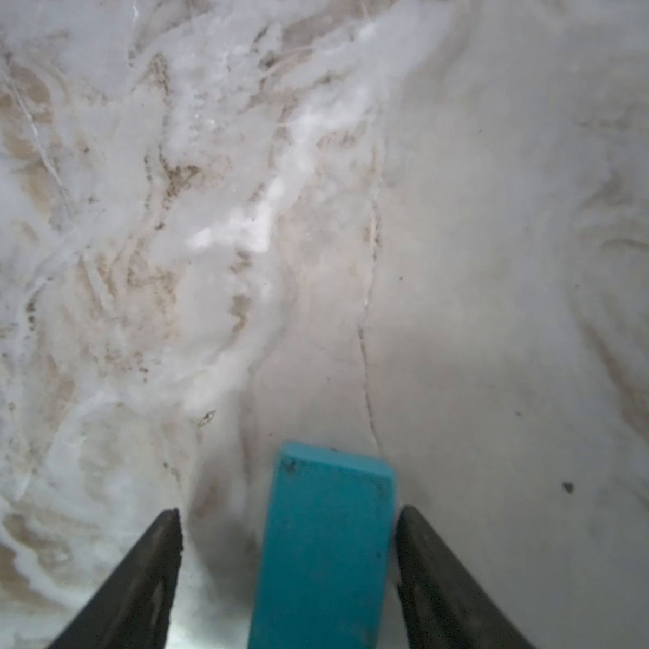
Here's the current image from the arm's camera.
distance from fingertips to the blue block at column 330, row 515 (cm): 1.8
